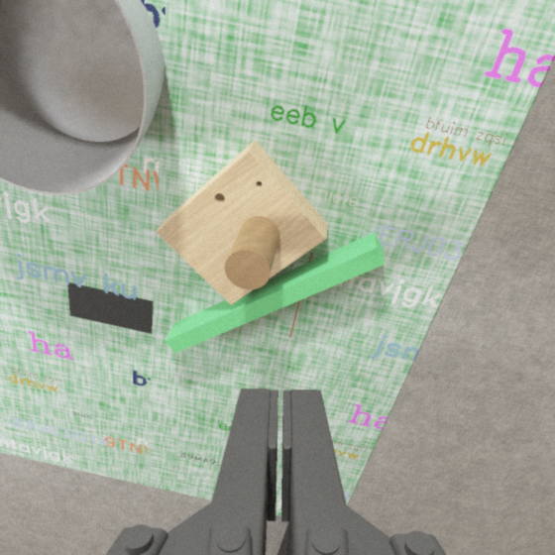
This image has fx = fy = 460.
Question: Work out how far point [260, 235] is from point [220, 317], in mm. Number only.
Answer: 100

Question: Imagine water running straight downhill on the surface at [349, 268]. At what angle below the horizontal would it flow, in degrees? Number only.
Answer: 0

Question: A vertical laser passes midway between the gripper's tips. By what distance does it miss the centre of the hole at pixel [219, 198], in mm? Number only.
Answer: 68

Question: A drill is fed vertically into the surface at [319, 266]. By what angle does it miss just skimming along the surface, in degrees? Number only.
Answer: 0

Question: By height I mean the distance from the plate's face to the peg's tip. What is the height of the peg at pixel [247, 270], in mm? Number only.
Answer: 49

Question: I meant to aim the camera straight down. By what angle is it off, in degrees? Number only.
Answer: 32

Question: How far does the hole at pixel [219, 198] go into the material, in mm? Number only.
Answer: 6

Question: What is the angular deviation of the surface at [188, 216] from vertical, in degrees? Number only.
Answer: 90

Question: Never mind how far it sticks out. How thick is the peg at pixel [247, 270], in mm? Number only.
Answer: 28

